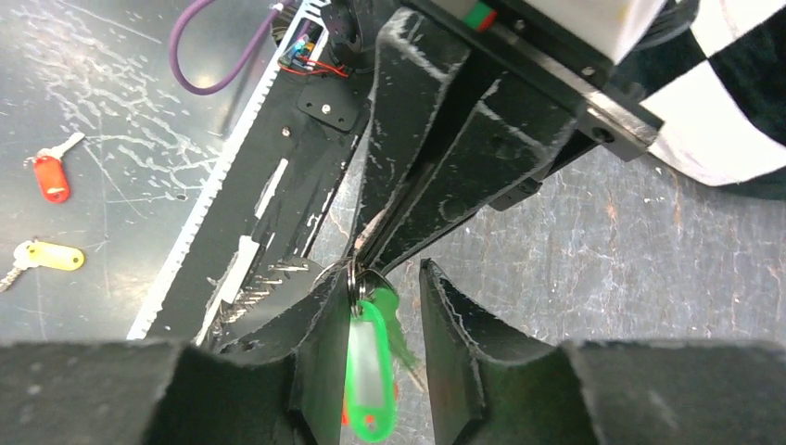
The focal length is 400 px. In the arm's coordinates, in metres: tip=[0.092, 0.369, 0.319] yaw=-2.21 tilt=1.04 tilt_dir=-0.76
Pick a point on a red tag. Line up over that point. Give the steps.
Red tag: pixel (50, 175)
Spot straight below the gripper: (386, 268)
Gap right in the picture ≈ -0.290 m
Gap up in the picture ≈ 0.101 m
Picture right, in the arm's axes = (cos(yaw), sin(yaw)) = (cos(-2.21), sin(-2.21)) = (-0.597, -0.803)
Picture up, in the arm's axes = (-sin(yaw), cos(yaw)) = (0.803, -0.597)
Move = gap right × picture right + gap up × picture up = -0.290 × (-0.597, -0.803) + 0.101 × (0.803, -0.597) = (0.254, 0.173) m
New position = tip + move = (0.092, 0.369) + (0.254, 0.173) = (0.346, 0.542) m
Length of the move = √(0.254² + 0.173²) = 0.307 m
Lined up before the move (within 0.02 m)? 0.307 ≥ 0.02, so no
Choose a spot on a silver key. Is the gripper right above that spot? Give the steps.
Silver key: pixel (23, 263)
Spot straight below the gripper: (386, 268)
Gap right in the picture ≈ -0.306 m
Gap up in the picture ≈ 0.012 m
Picture right, in the arm's axes = (cos(yaw), sin(yaw)) = (cos(-2.21), sin(-2.21)) = (-0.597, -0.803)
Picture up, in the arm's axes = (-sin(yaw), cos(yaw)) = (0.803, -0.597)
Move = gap right × picture right + gap up × picture up = -0.306 × (-0.597, -0.803) + 0.012 × (0.803, -0.597) = (0.192, 0.239) m
New position = tip + move = (0.092, 0.369) + (0.192, 0.239) = (0.284, 0.608) m
Length of the move = √(0.192² + 0.239²) = 0.307 m
Lined up (within 0.02 m)? 0.307 ≥ 0.02, so no
